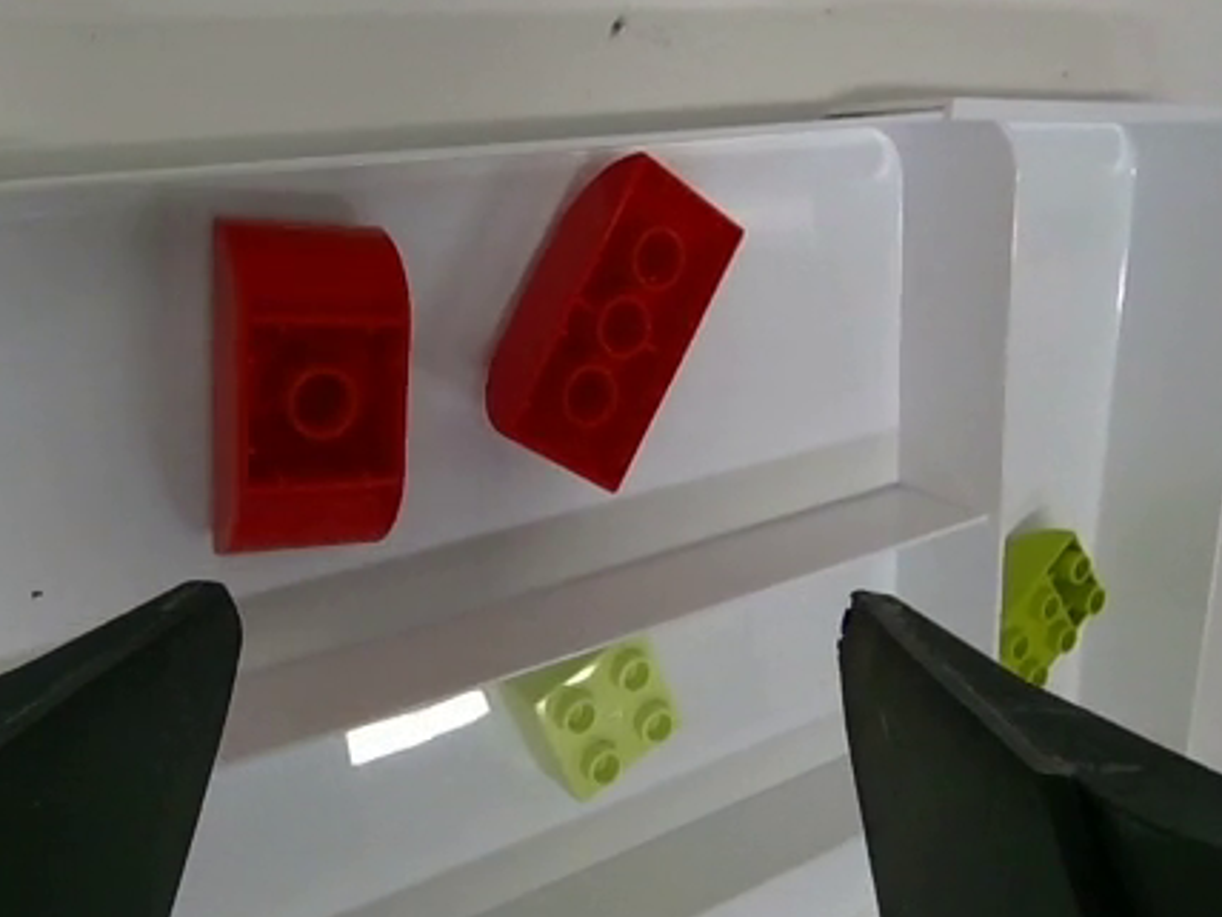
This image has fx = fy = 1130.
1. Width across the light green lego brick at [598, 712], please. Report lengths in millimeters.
33 mm
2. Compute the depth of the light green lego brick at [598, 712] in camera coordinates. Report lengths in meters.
0.254 m
